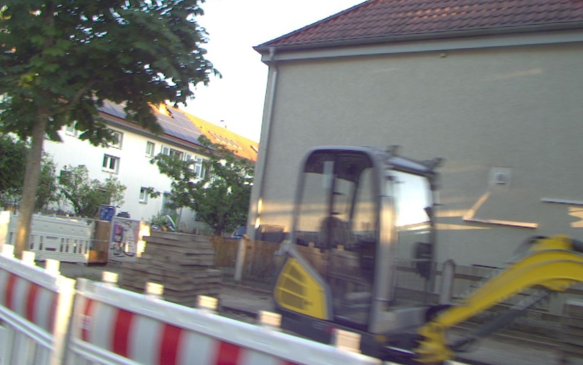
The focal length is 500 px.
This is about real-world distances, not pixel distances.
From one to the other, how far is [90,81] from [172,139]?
22.8 m

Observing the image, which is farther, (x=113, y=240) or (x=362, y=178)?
(x=113, y=240)

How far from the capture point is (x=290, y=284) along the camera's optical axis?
197 inches

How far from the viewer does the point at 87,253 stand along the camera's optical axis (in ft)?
41.3

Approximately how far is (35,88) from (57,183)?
1850cm

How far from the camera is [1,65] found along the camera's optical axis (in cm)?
870

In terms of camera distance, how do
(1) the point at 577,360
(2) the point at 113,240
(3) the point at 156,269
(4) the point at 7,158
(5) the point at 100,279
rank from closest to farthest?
(1) the point at 577,360, (3) the point at 156,269, (5) the point at 100,279, (2) the point at 113,240, (4) the point at 7,158

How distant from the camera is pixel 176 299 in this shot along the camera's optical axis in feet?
22.1

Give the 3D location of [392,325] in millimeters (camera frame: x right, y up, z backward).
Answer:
(906, -1225, -4308)

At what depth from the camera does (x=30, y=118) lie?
7517mm

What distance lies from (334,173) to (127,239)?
9463mm

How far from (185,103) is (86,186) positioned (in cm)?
1415

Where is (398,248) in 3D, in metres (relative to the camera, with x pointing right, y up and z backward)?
(0.92, -0.55, -4.21)

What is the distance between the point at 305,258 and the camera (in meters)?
4.87

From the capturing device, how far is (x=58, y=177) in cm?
2459

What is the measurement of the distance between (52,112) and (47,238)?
5.01m

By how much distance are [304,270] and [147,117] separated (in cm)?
534

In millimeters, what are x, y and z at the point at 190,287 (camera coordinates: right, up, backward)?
(-1425, -1425, -6883)

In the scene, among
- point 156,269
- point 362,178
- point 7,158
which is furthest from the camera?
point 7,158

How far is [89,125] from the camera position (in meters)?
9.24

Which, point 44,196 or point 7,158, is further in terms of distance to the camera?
point 44,196

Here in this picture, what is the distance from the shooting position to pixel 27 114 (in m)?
7.60

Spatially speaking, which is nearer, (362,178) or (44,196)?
(362,178)
